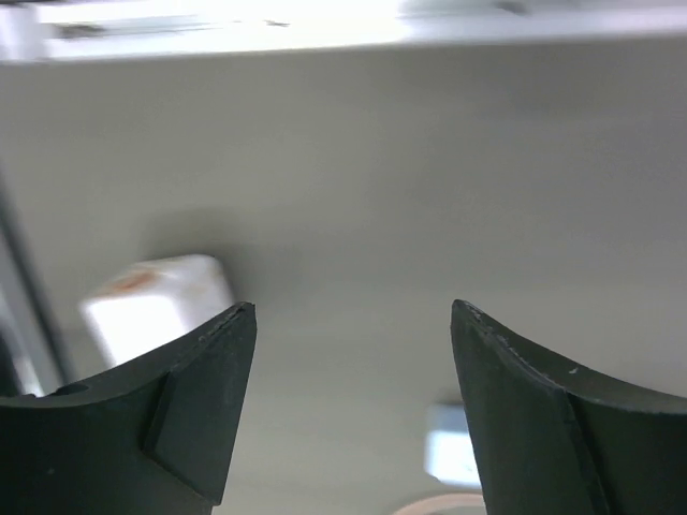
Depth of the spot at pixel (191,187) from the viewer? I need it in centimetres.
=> ~25.4 centimetres
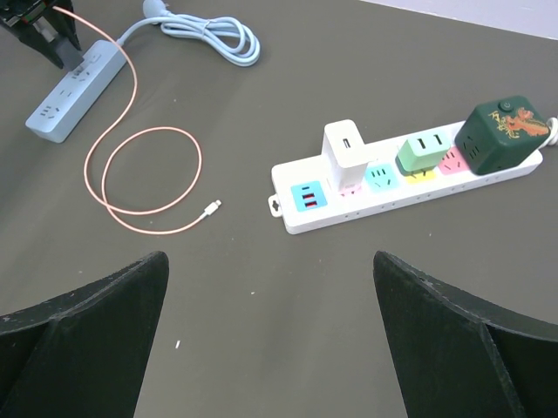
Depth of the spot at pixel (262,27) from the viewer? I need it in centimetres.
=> ~54.0 centimetres
